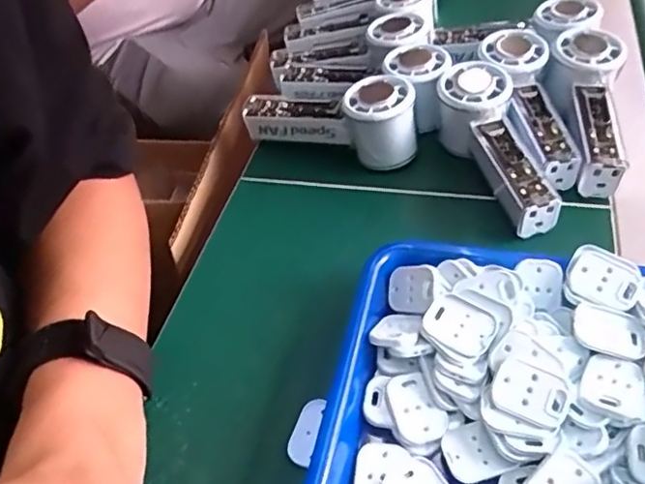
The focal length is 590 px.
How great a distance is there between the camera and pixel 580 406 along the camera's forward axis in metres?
0.304

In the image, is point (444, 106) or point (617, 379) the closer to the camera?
point (617, 379)

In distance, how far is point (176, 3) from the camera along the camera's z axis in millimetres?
942

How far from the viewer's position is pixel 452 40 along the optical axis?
22.03 inches

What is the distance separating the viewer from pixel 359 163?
0.500 meters

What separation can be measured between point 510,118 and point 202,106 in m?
0.524

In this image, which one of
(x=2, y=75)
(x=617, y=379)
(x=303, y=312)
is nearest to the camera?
(x=2, y=75)

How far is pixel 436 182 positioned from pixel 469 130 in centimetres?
4.8

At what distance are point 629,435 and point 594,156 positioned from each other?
0.687 ft

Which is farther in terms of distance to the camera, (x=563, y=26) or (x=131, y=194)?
(x=563, y=26)

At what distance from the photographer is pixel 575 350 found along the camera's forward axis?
1.057 feet

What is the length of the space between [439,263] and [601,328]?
103 millimetres

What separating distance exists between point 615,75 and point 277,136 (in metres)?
0.284

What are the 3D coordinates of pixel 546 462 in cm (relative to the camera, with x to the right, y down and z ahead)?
(11.2, 11.0, 29.2)

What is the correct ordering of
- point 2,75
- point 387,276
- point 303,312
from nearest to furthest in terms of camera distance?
1. point 2,75
2. point 387,276
3. point 303,312

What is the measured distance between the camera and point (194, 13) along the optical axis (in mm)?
973

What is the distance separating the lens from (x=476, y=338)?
0.333m

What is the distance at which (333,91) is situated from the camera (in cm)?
52.0

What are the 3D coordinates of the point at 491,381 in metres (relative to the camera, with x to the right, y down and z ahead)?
(0.093, 0.076, 0.321)

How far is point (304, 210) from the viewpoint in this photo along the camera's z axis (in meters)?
0.501

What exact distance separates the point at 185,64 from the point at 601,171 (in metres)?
0.654

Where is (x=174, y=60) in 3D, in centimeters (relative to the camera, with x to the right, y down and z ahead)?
(-22.0, -27.1, 89.4)

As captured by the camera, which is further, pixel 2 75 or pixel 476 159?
pixel 476 159
